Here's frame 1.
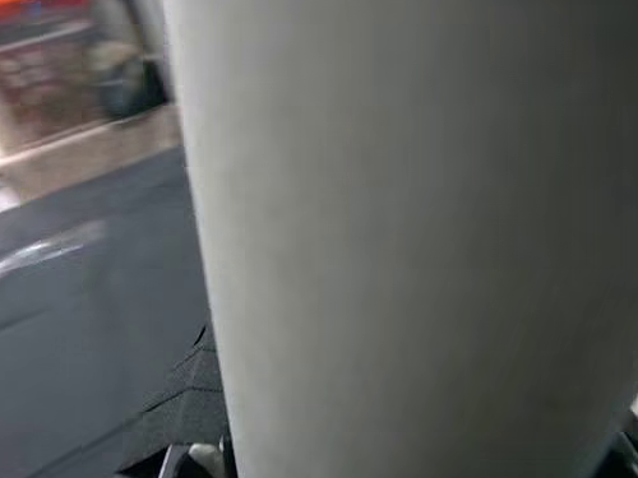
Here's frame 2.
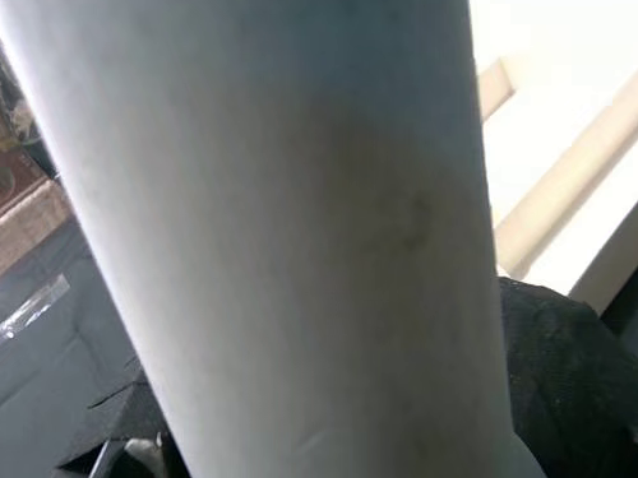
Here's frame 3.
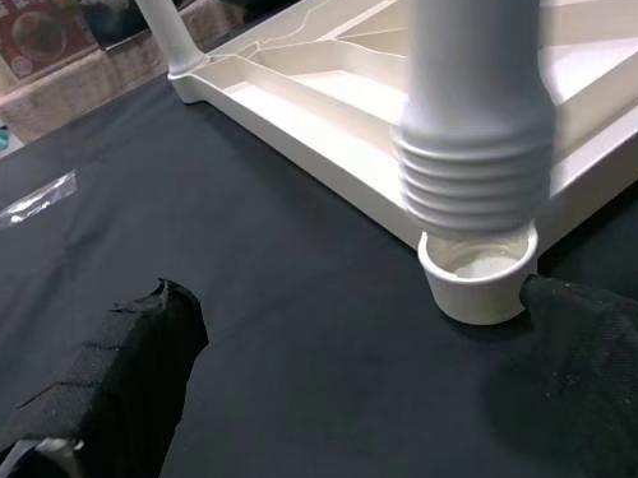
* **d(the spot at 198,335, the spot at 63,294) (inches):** 14
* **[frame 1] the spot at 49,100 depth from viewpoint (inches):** 43
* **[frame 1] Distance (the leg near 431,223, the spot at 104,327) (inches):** 18
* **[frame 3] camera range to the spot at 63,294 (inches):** 16
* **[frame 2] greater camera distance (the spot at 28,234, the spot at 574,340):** spot at 28,234
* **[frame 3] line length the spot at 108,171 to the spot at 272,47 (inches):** 9
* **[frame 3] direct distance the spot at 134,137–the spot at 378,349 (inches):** 18
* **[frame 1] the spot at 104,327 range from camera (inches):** 18
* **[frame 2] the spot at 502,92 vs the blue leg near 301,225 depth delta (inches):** 13
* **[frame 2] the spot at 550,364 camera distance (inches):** 3
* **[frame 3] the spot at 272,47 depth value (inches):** 22
